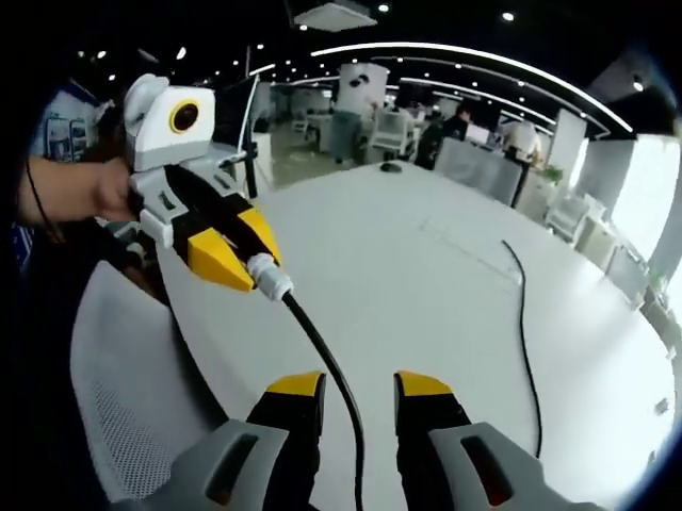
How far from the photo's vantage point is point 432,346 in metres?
0.307

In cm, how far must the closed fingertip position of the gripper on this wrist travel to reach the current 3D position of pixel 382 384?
16.5

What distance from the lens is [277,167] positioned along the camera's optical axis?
310.5 cm

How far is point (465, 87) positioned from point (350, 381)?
4947 mm

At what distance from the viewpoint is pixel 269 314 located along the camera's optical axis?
32.6 cm

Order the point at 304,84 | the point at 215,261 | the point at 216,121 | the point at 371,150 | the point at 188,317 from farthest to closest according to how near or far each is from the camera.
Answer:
the point at 304,84, the point at 371,150, the point at 216,121, the point at 188,317, the point at 215,261

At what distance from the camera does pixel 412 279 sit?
0.416 m

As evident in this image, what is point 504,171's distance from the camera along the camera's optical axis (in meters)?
0.845

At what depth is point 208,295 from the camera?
334 millimetres

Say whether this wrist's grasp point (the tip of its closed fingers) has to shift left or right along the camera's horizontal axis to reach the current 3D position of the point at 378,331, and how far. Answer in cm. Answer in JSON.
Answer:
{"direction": "right", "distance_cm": 3.6}

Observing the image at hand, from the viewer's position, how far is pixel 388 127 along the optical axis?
2.519 meters

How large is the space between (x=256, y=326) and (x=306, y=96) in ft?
17.694

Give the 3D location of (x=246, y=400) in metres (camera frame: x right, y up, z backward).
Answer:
(-0.129, -0.167, -0.219)

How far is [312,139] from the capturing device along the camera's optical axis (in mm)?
3987

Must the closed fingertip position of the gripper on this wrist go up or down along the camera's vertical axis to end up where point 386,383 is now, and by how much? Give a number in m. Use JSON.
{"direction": "down", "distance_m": 0.091}

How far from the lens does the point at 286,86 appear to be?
3850 mm

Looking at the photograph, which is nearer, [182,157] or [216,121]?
[182,157]

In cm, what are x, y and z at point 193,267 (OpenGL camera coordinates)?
(-9.9, -0.2, -11.6)

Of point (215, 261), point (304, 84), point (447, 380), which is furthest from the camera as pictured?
point (304, 84)

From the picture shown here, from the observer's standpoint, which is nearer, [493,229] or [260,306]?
[260,306]

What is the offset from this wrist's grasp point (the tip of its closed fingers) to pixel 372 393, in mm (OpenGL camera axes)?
(22, -98, -123)

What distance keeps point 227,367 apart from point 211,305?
0.123 m

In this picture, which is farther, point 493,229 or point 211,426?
point 493,229

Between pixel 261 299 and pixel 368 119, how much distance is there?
3661mm

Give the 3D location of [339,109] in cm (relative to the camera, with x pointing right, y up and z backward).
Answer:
(-20.3, 262.0, -312.4)

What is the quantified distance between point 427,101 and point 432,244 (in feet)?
11.660

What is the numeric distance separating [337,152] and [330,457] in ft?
12.532
